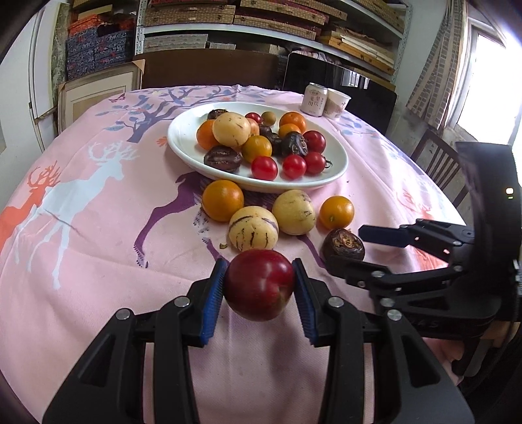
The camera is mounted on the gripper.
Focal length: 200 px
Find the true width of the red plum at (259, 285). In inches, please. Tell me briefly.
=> It measures about 1.4 in.
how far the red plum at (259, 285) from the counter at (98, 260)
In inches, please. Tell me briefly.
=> I'd say 5.5 in.
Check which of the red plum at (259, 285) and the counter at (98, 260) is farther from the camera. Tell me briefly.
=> The counter.
